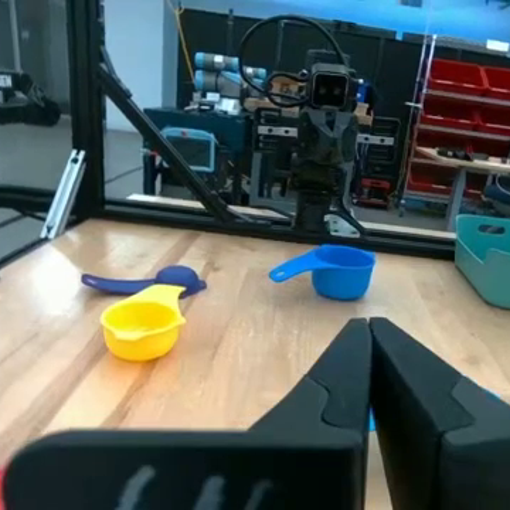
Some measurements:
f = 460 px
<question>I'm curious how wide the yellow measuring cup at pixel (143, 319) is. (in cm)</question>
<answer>7 centimeters</answer>
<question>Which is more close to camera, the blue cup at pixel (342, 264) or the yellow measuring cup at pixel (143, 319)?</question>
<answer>The yellow measuring cup</answer>
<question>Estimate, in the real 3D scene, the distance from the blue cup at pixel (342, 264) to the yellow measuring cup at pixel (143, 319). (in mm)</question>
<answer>258 millimeters</answer>
